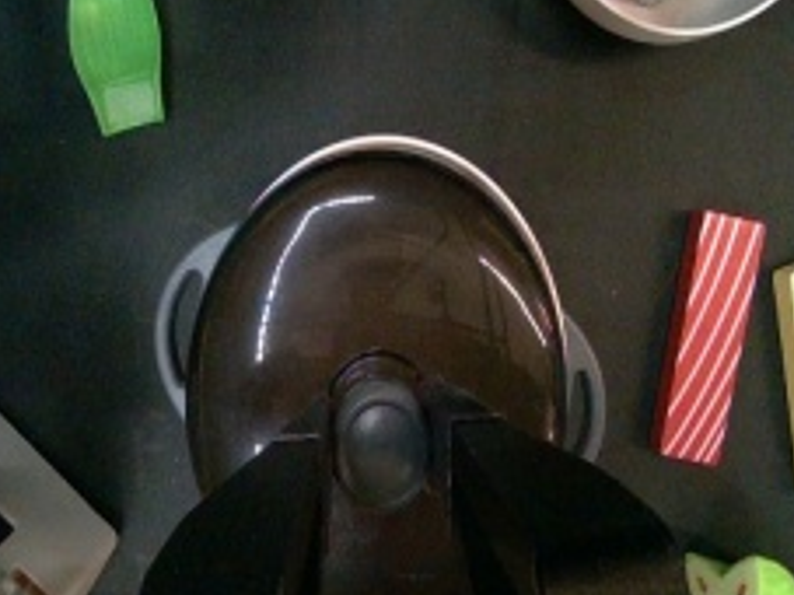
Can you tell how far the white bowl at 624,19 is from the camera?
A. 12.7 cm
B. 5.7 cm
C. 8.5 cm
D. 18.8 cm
D

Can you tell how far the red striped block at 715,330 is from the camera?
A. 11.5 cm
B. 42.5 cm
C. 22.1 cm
C

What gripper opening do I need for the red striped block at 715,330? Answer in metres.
0.029 m

